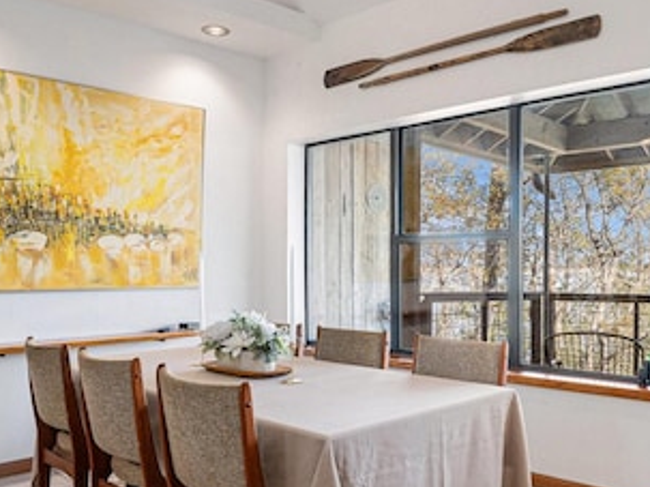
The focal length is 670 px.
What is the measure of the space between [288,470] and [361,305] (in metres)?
2.89

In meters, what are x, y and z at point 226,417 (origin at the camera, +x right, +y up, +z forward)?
(-0.26, -0.48, 1.87)

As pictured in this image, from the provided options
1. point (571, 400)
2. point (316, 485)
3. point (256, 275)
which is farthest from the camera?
point (256, 275)

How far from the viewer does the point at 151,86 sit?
4.71 m

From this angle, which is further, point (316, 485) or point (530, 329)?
point (530, 329)

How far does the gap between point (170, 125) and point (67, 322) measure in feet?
4.75

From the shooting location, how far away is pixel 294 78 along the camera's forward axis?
5036 millimetres

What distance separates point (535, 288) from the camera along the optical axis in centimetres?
362

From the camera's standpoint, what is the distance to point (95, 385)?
2530 mm

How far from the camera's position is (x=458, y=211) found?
409 centimetres

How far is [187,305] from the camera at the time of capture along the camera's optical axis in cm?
484

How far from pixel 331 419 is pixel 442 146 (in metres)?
2.64

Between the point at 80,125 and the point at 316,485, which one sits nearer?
the point at 316,485

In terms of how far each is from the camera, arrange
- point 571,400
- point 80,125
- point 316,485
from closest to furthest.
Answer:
1. point 316,485
2. point 571,400
3. point 80,125

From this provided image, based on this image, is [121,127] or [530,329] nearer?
[530,329]

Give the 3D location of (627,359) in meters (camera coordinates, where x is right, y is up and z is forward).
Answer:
(1.57, -0.60, 3.25)

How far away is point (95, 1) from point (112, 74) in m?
0.45

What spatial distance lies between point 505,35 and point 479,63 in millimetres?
209

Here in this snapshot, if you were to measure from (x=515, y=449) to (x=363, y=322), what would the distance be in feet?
7.96

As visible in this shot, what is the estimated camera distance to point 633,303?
3237mm

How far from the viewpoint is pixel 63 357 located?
2.81m

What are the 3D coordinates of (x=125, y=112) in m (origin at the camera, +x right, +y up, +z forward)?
(-1.23, 0.82, 4.56)

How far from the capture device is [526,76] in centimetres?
350
